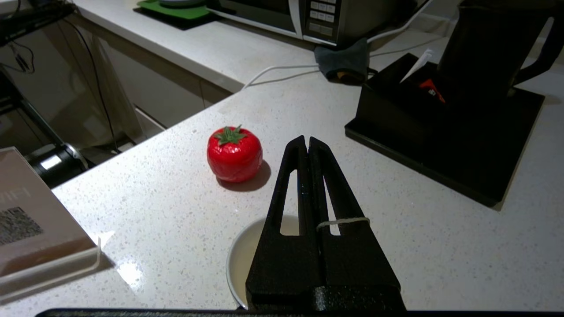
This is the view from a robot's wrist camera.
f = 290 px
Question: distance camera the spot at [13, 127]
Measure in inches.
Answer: 49.7

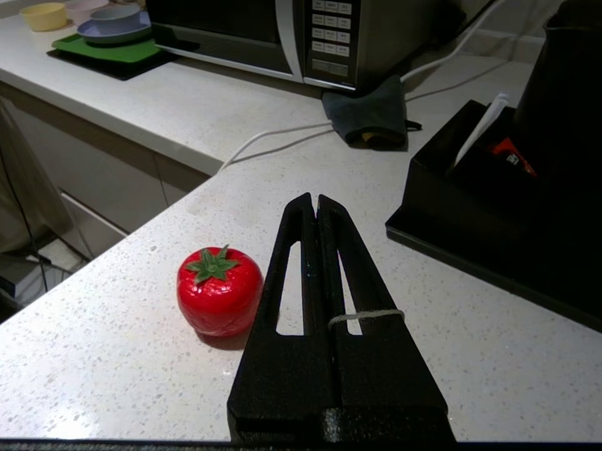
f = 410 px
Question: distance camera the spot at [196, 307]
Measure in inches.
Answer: 12.7

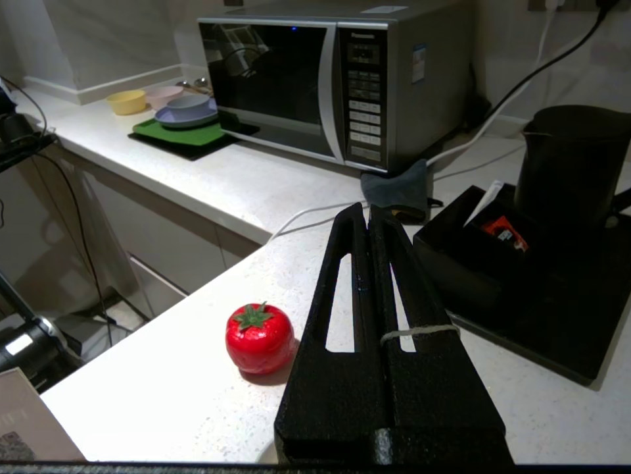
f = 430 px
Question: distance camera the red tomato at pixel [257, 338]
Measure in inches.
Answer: 17.7

